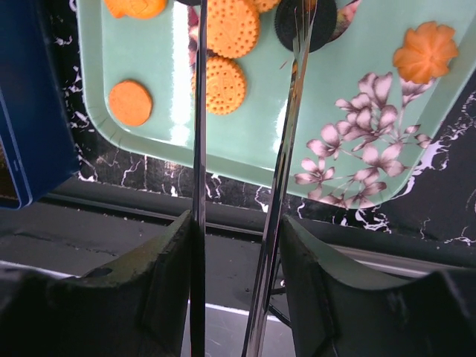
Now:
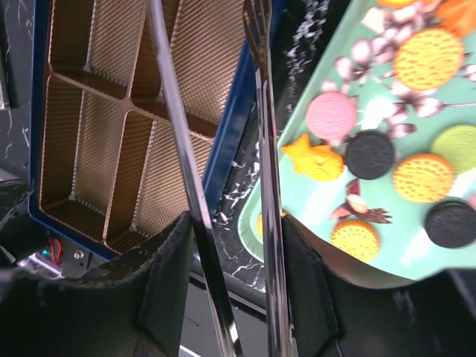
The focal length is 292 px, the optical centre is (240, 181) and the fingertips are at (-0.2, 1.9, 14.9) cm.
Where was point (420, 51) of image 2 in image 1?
out of view
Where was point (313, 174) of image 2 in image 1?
[133, 10]
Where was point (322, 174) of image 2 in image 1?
[141, 6]
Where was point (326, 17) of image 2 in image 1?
out of view
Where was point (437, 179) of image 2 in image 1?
out of view
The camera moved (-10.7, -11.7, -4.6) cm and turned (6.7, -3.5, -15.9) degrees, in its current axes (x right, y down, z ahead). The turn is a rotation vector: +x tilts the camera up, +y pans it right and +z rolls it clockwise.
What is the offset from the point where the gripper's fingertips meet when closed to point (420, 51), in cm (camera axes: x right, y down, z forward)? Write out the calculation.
In image 1: out of view, so can't triangulate
Estimated depth: about 23.4 cm
Right of the camera: about 14.6 cm
Down from the camera: about -10.6 cm
Offset = (right, down, depth) - fingertips = (14.6, -10.6, 23.4) - (-0.2, 1.9, 14.9) = (14.8, -12.5, 8.5) cm
Would closing now pinch that exact spot? no
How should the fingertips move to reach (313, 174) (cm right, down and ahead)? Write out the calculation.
In image 1: (133, 10)
Lens distortion: small
With the camera's turn undone = (133, 10) rotated by (-6.7, 3.5, 15.9) degrees = (201, 37)
Parallax in y = 37 - 174 = -137 px
Pixels from centre = 37 - 181 = -144 px
Depth = (focal length * move down - pixels from centre * move ahead) / parallax = (292 * (-11.7) - (-144) * (-4.6)) / (-137) = (-3416.4 - 662.4) / (-137) = -4078.8 / (-137) = 29.8 cm
Right of the camera = (x - centre x) * depth / focal length = (313 - 240) * 29.8 / 292 = 7.5 cm
Down from the camera = (y - centre y) * depth / focal length = (174 - 181) * 29.8 / 292 = -0.7 cm
Offset = (right, down, depth) - fingertips = (7.5, -0.7, 29.8) - (-0.2, 1.9, 14.9) = (7.7, -2.6, 14.9) cm
Would closing now pinch that exact spot? no
